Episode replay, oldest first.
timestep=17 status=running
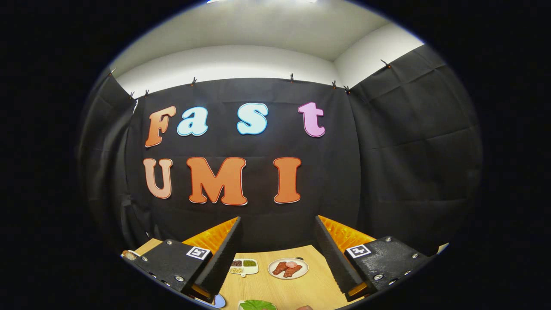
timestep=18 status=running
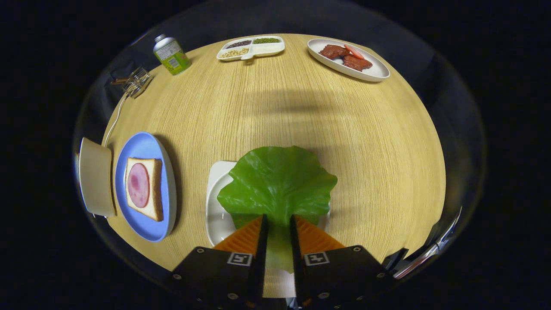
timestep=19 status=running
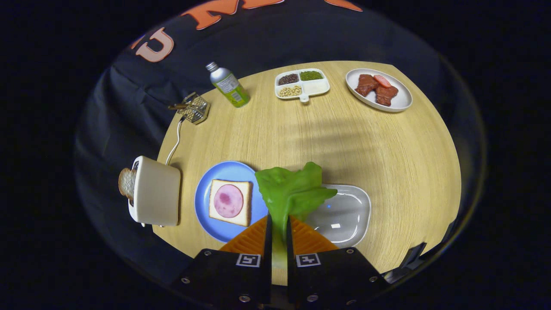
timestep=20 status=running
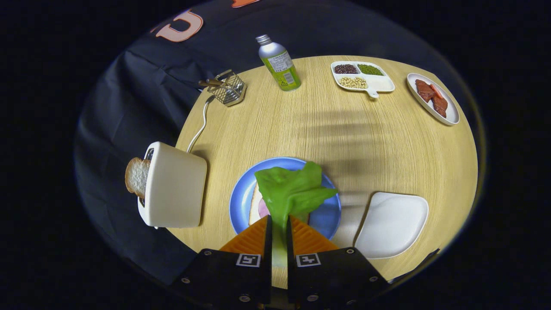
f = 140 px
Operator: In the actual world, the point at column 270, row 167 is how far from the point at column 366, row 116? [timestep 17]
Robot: 77.6 cm.
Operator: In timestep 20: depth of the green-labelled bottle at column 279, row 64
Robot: 23.8 cm.
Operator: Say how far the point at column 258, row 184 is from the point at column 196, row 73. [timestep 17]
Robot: 140.8 cm.
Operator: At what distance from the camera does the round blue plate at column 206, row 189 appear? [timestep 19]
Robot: 31.4 cm.
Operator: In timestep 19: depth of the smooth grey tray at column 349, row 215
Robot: 20.8 cm.
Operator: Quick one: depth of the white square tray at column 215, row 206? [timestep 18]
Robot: 14.5 cm.
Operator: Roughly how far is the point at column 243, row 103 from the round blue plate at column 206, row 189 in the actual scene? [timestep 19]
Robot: 30.8 cm.
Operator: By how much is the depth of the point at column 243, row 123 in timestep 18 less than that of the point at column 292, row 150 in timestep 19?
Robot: 11.9 cm.
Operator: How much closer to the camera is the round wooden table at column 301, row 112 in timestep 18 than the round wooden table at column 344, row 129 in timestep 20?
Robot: 6.8 cm.
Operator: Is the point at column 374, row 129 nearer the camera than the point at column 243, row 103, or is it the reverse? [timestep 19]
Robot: The point at column 374, row 129.
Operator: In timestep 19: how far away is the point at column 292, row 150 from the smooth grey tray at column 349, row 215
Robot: 18.8 cm.
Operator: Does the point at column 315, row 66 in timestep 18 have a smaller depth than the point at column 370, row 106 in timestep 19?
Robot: Yes.
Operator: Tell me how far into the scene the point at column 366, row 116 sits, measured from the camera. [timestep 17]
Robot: 81.2 cm.
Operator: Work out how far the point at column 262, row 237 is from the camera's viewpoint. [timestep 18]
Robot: 9.9 cm.
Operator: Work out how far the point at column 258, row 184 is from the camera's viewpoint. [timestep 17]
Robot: 76.0 cm.
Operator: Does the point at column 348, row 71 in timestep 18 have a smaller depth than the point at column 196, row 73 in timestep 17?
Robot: Yes.
